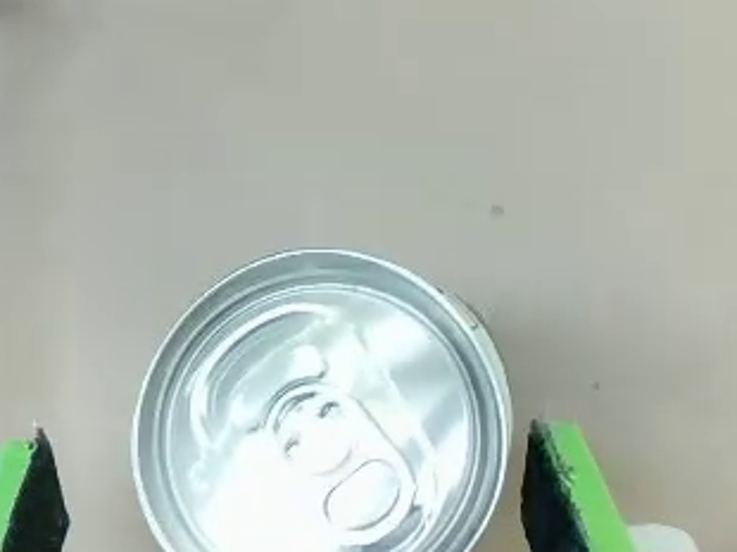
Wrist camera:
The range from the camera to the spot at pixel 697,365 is 24.7 cm.
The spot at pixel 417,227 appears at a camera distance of 25.7 cm.
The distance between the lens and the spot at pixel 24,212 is 26.1 cm.
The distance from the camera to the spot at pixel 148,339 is 25.3 cm.
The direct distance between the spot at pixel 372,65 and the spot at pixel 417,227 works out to 5.5 cm.
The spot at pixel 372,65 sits 26.7 cm from the camera.
